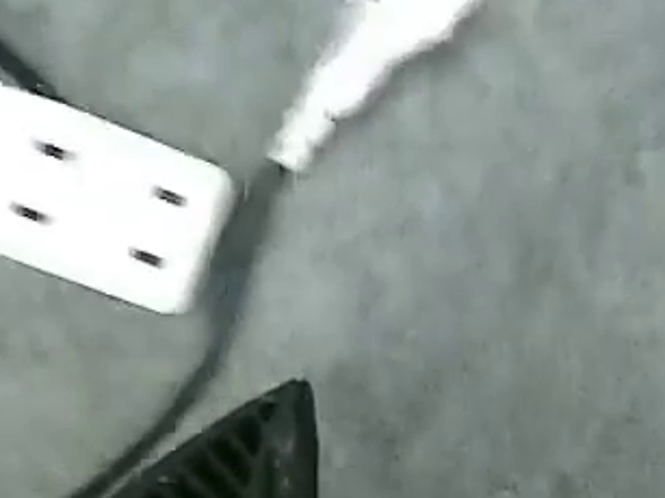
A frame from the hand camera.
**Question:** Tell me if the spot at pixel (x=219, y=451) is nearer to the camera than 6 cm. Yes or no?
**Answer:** no

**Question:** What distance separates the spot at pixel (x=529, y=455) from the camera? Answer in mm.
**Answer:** It's 239 mm away.

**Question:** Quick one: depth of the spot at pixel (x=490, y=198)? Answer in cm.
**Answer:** It's 23.6 cm away.

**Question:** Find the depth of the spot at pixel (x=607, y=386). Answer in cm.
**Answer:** 24.8 cm.

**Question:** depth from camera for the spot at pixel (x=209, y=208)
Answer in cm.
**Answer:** The spot at pixel (x=209, y=208) sits about 20.1 cm away.

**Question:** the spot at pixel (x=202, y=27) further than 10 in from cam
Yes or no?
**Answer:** no

